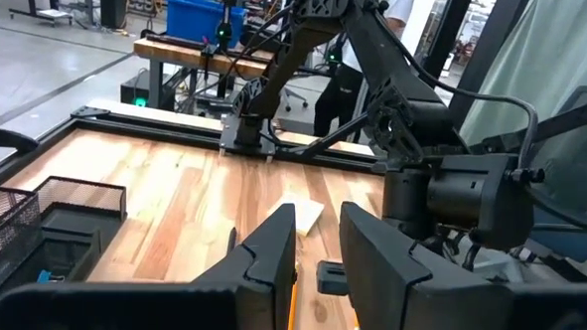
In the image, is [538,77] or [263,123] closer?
[263,123]

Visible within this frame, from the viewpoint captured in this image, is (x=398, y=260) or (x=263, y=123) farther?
(x=263, y=123)

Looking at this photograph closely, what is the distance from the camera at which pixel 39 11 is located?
4.797 metres

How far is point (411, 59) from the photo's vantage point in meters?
0.382

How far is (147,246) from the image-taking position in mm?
441

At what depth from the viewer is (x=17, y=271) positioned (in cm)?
34.8

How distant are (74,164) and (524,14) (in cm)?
318.6

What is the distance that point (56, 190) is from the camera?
0.454m

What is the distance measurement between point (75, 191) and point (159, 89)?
135.3 cm

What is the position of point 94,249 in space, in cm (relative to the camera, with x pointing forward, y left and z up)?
(38.9, 24.2, -10.3)

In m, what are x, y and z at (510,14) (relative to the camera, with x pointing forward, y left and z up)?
(2.724, -1.857, 1.291)

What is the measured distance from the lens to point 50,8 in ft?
16.327

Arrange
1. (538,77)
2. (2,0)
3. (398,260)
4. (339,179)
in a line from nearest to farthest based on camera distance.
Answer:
1. (398,260)
2. (339,179)
3. (538,77)
4. (2,0)

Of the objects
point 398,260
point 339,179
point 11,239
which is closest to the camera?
point 398,260

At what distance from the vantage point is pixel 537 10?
2.420m

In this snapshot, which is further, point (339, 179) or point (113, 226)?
point (339, 179)

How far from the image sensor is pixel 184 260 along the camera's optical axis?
0.432 m

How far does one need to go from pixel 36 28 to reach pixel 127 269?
5.637 meters

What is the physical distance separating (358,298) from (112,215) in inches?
18.95

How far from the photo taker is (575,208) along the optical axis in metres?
1.707

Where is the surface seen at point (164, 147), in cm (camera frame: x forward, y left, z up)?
(69.4, 27.9, 3.8)

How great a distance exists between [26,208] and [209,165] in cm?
34.7

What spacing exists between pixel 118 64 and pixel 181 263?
417.6 centimetres
